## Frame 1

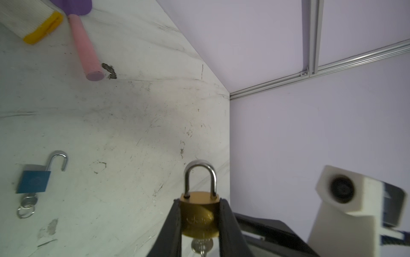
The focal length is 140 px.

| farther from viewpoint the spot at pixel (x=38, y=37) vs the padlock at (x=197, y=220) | The spot at pixel (x=38, y=37). |
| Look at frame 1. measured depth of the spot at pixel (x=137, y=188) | 0.299 m. |
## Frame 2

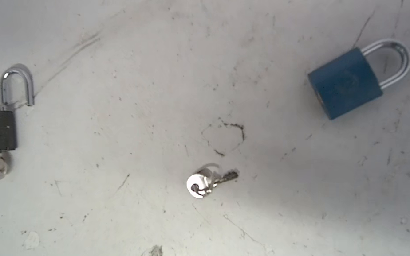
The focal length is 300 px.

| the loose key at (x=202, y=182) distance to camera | 0.177 m. |
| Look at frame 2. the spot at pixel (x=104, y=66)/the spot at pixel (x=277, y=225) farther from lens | The spot at pixel (x=104, y=66). |
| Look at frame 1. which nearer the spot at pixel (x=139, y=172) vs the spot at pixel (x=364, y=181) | The spot at pixel (x=364, y=181). |
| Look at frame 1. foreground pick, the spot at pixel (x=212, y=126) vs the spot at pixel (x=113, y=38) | The spot at pixel (x=113, y=38). |
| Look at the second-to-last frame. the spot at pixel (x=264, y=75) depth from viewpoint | 0.711 m. |
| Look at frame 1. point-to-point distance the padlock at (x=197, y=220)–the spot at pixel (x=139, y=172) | 0.267 m. |
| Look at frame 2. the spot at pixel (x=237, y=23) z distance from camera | 0.176 m. |
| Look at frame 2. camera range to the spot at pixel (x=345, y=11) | 0.161 m. |
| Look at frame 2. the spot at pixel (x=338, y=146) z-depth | 0.159 m. |
